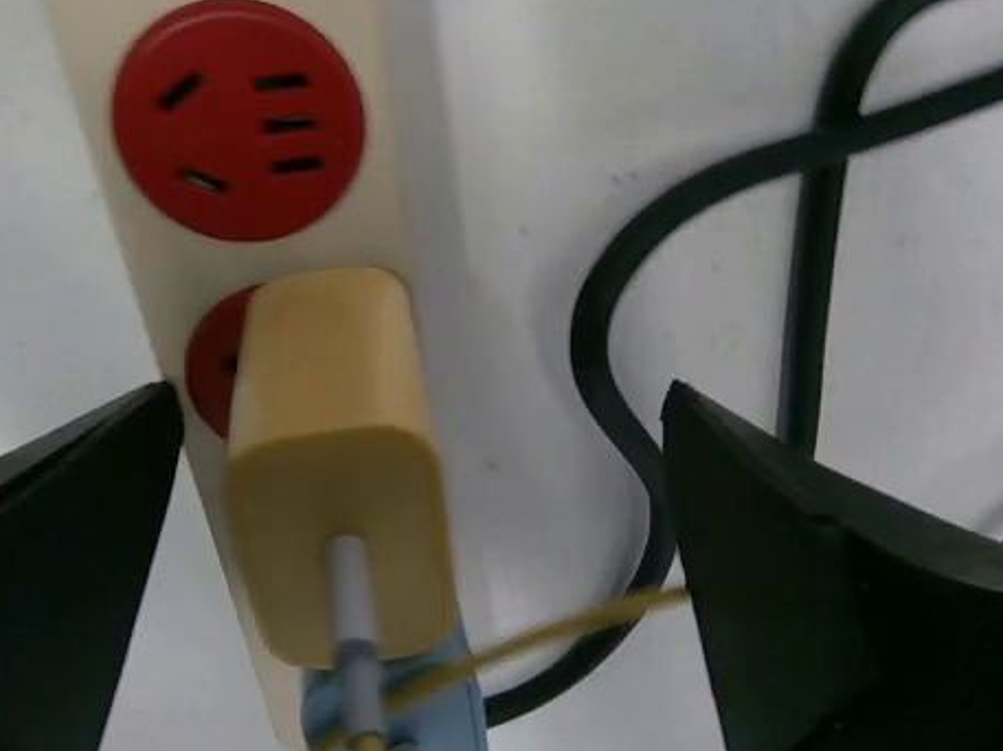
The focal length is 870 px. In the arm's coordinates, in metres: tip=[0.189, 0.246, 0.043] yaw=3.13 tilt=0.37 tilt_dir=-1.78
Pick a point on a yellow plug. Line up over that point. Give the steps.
Yellow plug: at (334, 457)
Going straight down, the gripper lands at: (416, 405)
Error right in the picture ~ -0.011 m
Error up in the picture ~ 0.020 m (measured parallel to the ground, though from here the point appears below the landing spot)
Picture right, in the arm's axes = (cos(yaw), sin(yaw)) = (cos(3.13), sin(3.13)) = (-1.000, 0.012)
Picture up, in the arm's axes = (-sin(yaw), cos(yaw)) = (-0.012, -1.000)
Move = error right * picture right + error up * picture up = -0.011 * (-1.000, 0.012) + 0.020 * (-0.012, -1.000) = (0.011, -0.020) m
Target = tip + move = (0.189, 0.246) + (0.011, -0.020) = (0.200, 0.226) m
Distance to move = sqrt(0.011**2 + (-0.020)**2) = 0.023 m
Lined up before moving (within 0.02 m)? 0.023 >= 0.02, so no
